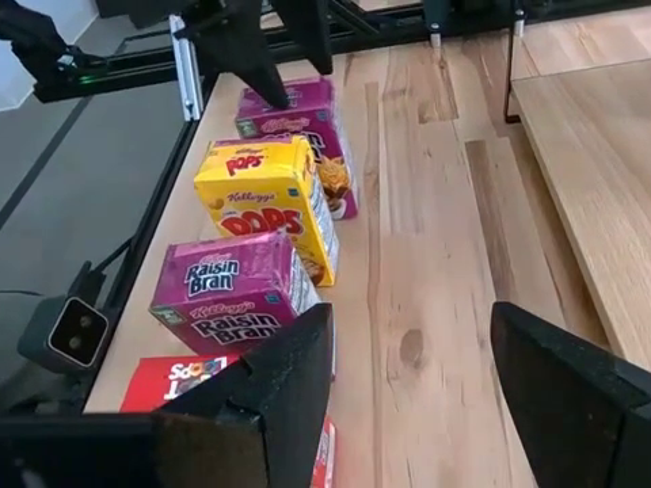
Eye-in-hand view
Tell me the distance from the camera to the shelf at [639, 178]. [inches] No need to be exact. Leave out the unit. 12
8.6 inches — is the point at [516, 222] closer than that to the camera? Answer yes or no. no
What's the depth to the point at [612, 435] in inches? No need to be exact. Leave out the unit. 2
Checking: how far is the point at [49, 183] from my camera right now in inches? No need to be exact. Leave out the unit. 87
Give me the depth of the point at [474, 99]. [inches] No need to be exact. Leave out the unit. 19
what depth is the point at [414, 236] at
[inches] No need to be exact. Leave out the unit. 15
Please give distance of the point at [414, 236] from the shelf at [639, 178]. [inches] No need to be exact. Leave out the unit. 7
